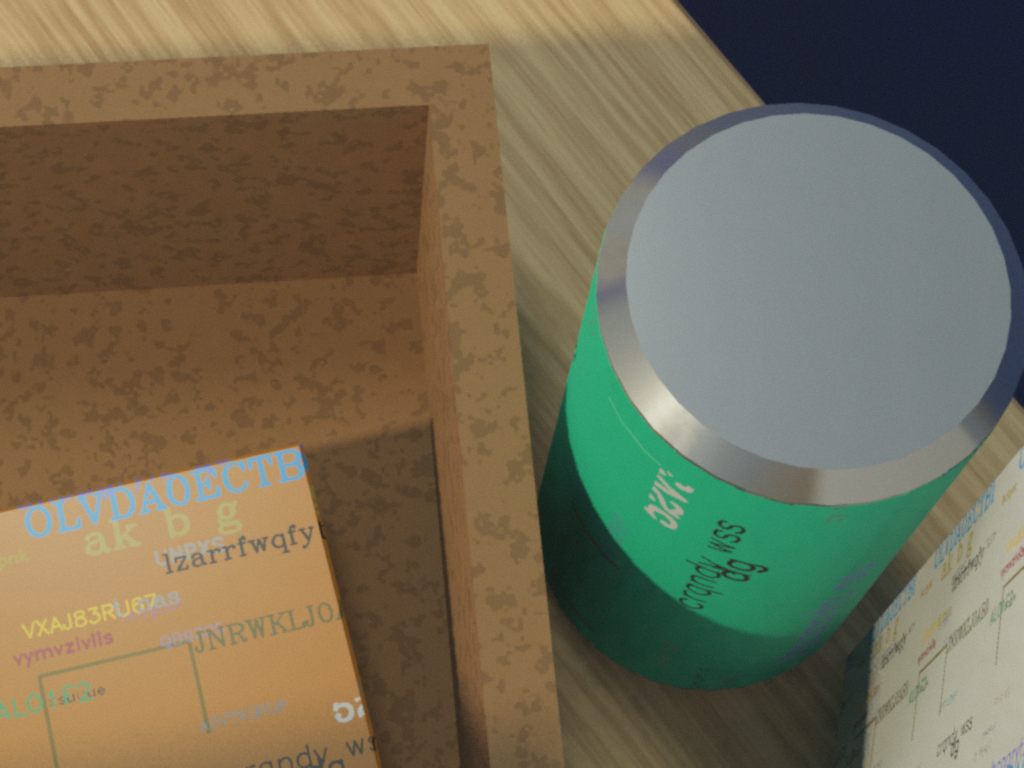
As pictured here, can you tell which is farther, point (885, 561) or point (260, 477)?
point (260, 477)

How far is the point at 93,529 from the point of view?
401 mm

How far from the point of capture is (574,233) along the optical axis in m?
0.47

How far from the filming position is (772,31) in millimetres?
1156

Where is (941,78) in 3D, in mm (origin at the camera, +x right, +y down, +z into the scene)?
(201, -143, 1040)

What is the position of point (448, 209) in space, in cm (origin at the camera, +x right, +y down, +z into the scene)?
(-1.1, -3.0, 38.4)

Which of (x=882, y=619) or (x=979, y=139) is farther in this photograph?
(x=979, y=139)

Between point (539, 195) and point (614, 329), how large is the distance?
144mm

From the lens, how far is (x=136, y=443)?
0.44 meters

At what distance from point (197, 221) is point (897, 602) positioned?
15.0cm

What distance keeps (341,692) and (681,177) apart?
11.7 cm

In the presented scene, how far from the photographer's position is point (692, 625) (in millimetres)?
389

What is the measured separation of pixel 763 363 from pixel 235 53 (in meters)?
0.19

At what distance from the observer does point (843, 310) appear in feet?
1.08

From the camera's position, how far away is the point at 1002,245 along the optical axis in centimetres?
33.7

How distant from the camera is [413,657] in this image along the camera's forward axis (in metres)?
0.43

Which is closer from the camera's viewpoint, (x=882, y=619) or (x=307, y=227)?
(x=882, y=619)

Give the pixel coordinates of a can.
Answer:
[771, 388]
